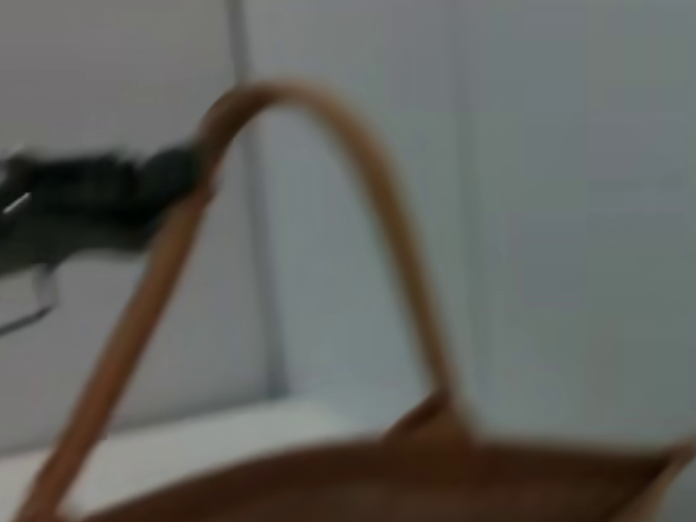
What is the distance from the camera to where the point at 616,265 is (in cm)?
52.2

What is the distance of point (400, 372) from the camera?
2.571 ft

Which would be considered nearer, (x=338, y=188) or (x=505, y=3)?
(x=505, y=3)

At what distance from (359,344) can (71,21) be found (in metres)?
0.362

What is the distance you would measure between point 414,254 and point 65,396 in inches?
15.68

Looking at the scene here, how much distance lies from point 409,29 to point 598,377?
10.56 inches

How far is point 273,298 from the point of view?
38.11 inches

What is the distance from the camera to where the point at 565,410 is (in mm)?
586

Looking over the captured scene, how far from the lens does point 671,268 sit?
487 millimetres

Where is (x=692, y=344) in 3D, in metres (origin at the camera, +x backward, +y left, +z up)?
(-0.485, -0.177, -0.043)

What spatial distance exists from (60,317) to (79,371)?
53 mm

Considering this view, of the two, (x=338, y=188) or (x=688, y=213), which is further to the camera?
(x=338, y=188)

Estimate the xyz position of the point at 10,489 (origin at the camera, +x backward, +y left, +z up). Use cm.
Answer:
(-79.4, 27.4, -18.7)

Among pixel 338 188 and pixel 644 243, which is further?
pixel 338 188

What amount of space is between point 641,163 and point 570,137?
54mm

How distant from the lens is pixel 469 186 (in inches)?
24.69

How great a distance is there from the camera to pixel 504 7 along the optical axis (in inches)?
22.21

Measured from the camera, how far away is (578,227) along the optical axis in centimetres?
54.2

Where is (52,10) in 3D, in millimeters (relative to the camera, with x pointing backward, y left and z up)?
(-813, 242, 206)

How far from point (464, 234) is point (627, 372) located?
0.159 meters

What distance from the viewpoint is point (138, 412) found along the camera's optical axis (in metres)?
0.932
